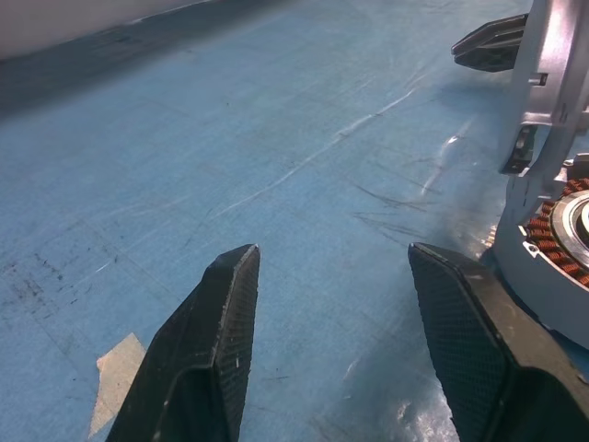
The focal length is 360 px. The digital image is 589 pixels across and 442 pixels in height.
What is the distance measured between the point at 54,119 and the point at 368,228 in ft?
0.96

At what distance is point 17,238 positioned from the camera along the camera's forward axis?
20.6cm

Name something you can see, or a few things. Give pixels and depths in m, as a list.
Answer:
- housing wall [542, 277]: 0.125 m

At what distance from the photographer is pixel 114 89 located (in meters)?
0.35

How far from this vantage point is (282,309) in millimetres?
156

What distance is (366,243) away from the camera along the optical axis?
0.583 ft

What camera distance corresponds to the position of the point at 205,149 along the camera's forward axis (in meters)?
0.25

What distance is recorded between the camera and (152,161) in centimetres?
24.9

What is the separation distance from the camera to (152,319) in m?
0.16

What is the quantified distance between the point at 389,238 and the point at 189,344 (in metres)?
0.13

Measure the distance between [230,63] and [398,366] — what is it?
0.33 metres

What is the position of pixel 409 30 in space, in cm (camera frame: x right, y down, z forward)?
(12.4, -21.1, 39.4)

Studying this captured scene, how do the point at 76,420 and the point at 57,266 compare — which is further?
the point at 57,266

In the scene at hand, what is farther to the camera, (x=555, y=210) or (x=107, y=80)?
(x=107, y=80)

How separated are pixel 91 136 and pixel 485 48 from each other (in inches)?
12.05

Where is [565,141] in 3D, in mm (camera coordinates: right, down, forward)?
(65, -20, 86)

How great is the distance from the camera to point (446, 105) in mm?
270

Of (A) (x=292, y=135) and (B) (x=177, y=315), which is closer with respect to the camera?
(B) (x=177, y=315)
